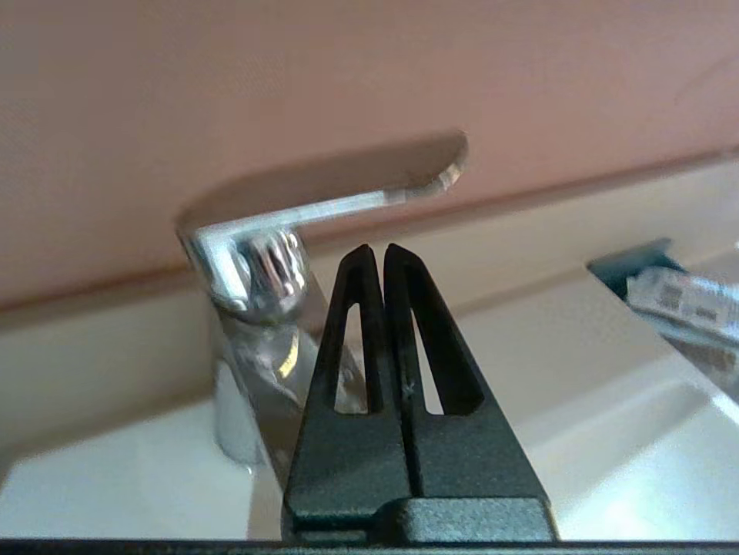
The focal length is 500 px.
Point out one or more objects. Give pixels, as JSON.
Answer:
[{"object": "raised chrome faucet lever", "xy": [335, 200]}]

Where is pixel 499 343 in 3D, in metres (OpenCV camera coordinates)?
(0.090, 0.047, 0.357)

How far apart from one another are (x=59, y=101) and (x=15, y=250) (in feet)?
0.232

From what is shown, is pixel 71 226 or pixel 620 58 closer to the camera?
pixel 71 226

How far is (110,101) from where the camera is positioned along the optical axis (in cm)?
18.3

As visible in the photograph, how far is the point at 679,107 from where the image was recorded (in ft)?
1.159

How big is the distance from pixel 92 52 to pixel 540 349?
31.3 cm

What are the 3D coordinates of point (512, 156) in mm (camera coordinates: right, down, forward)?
(85, -73, 309)

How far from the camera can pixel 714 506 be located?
33.1 centimetres

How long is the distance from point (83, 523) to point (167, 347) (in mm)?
96

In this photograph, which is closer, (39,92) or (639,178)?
(39,92)

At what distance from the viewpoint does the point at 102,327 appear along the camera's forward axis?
0.769 ft

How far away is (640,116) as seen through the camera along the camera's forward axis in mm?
341

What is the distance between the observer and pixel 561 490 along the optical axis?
346 millimetres

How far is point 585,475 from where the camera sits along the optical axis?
13.73 inches

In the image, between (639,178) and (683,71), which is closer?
(683,71)

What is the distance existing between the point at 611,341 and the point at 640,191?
112 millimetres

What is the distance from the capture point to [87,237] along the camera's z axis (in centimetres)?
21.4
